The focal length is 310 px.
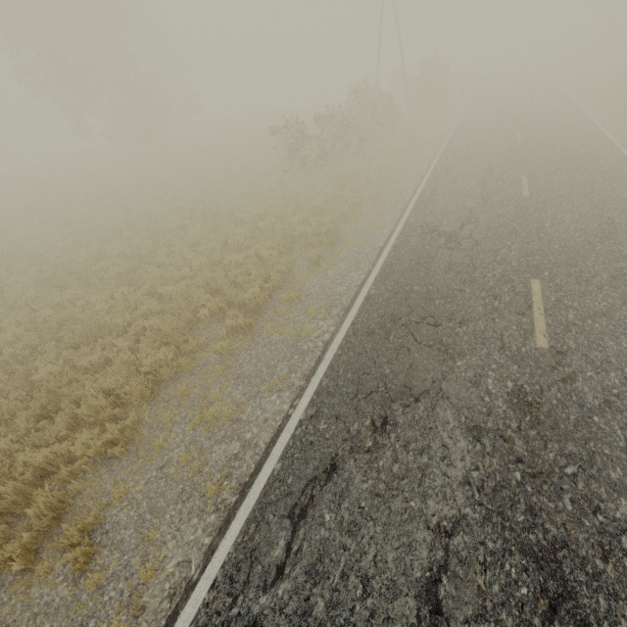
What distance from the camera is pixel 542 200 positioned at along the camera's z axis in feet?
33.2

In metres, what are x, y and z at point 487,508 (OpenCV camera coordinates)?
(2.11, 2.37, 3.80)

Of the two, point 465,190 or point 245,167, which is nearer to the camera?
point 465,190

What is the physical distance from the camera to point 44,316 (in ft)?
31.5

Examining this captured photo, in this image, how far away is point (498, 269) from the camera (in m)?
7.55

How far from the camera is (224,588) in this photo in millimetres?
3672

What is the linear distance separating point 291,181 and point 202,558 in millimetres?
16171

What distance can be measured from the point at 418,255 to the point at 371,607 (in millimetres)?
7581

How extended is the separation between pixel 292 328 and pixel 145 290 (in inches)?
207

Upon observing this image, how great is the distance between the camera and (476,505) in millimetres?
3852

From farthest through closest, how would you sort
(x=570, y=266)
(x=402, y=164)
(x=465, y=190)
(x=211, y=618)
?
(x=402, y=164)
(x=465, y=190)
(x=570, y=266)
(x=211, y=618)

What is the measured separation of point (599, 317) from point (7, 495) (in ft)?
34.8

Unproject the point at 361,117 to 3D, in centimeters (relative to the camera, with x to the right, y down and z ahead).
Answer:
(309, -1252, 1998)

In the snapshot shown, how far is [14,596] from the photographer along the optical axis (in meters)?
4.08

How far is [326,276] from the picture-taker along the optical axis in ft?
29.6

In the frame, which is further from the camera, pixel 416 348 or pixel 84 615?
pixel 416 348

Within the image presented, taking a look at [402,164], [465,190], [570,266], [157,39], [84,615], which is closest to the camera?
[84,615]

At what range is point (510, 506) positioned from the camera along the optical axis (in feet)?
12.4

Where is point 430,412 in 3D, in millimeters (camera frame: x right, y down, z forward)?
(1837, 1560, 4918)

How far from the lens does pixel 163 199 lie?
17.5 metres

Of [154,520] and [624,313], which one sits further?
[624,313]

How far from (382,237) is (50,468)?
32.3 feet
